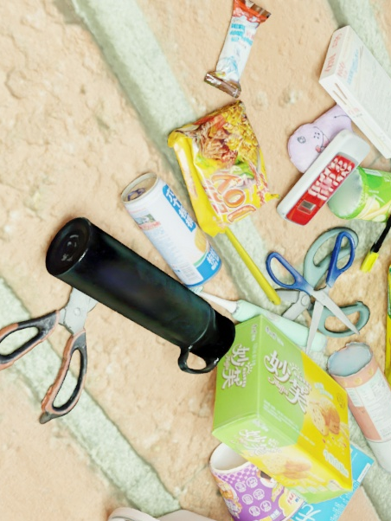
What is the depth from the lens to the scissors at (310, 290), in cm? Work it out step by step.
Opposite edges: (321, 234), (358, 334)
Real size across the view: about 13.8 cm
Size in pixels = sqrt((358 - 321)^2 + (334 - 234)^2) = 107 px
Focal length: about 790 px
Depth = focal length * real size / size in pixels = 790 * 13.8 / 107 = 101.9 cm
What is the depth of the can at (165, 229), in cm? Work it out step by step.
Opposite edges: (133, 180), (209, 279)
Real size across the view: about 14.1 cm
Size in pixels = sqrt((209 - 133)^2 + (279 - 180)^2) = 125 px
Depth = focal length * real size / size in pixels = 790 * 14.1 / 125 = 89.1 cm
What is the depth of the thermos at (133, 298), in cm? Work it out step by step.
Opposite edges: (55, 235), (223, 356)
Real size across the view: about 22.8 cm
Size in pixels = sqrt((223 - 55)^2 + (356 - 235)^2) = 207 px
Depth = focal length * real size / size in pixels = 790 * 22.8 / 207 = 87.0 cm
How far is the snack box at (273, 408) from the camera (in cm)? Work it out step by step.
Opposite edges: (218, 364), (352, 487)
Real size across the view: about 22.9 cm
Size in pixels = sqrt((352 - 218)^2 + (487 - 364)^2) = 182 px
Depth = focal length * real size / size in pixels = 790 * 22.9 / 182 = 99.4 cm
